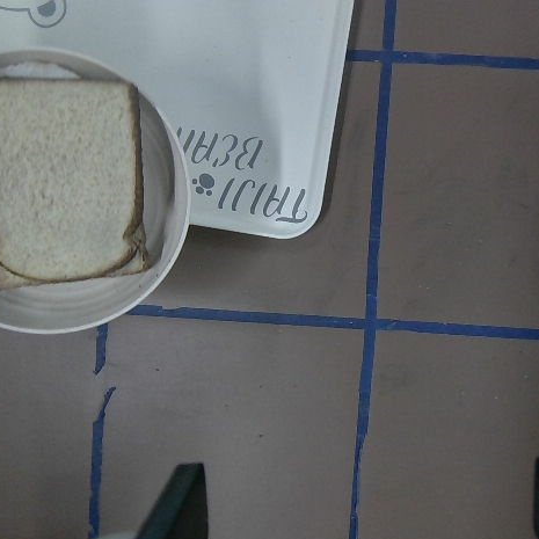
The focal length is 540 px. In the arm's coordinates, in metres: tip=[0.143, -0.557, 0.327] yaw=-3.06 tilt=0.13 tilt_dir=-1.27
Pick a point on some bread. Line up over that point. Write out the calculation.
Bread: pixel (55, 144)
Where the gripper would land: (352, 348)
Offset right in the image ≈ -0.203 m
Offset up in the image ≈ 0.157 m
Image right, in the arm's axes = (cos(yaw), sin(yaw)) = (cos(-3.06), sin(-3.06)) = (-0.997, -0.082)
Image up, in the arm's axes = (-sin(yaw), cos(yaw)) = (0.082, -0.997)
Move = offset right * image right + offset up * image up = -0.203 * (-0.997, -0.082) + 0.157 * (0.082, -0.997) = (0.215, -0.140) m
New position = tip + move = (0.143, -0.557) + (0.215, -0.140) = (0.358, -0.697) m
Distance to move = sqrt(0.215^2 + (-0.140)^2) = 0.257 m
Lined up before the move (within 0.02 m)? 0.257 >= 0.02, so no
